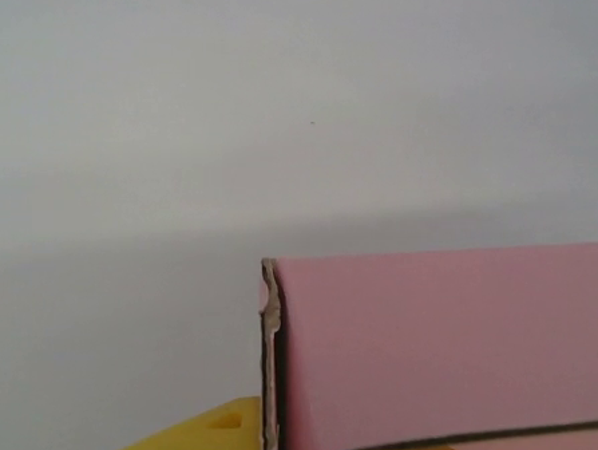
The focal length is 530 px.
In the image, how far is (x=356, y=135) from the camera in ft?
1.14

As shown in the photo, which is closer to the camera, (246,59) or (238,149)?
(238,149)

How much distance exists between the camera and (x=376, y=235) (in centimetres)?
29.9

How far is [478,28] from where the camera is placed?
46.7cm

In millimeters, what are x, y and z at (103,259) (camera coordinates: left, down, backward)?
(97, 17, -254)

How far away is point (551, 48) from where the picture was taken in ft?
1.54

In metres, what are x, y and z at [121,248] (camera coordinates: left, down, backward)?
(0.090, 0.012, -0.260)

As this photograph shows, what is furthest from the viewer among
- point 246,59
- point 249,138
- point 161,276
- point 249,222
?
point 246,59

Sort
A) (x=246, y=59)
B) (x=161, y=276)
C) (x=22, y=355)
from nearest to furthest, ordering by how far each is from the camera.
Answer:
(x=22, y=355)
(x=161, y=276)
(x=246, y=59)

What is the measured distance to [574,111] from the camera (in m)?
0.41

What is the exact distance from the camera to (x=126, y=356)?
22.6 centimetres

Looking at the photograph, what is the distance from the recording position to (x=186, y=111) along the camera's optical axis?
1.085ft

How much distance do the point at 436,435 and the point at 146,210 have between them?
236mm

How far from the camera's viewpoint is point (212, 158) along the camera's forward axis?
1.017 feet

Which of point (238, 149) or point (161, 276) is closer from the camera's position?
point (161, 276)

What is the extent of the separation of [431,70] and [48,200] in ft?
0.97

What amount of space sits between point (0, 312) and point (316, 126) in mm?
215

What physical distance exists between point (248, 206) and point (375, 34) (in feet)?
0.71

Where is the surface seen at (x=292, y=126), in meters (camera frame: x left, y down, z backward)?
(0.005, -0.064, -0.342)

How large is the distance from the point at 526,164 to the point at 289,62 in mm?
179

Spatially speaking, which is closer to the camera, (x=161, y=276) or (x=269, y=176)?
(x=161, y=276)

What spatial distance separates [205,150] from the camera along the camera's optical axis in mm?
313

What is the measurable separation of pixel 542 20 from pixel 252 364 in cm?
44.0
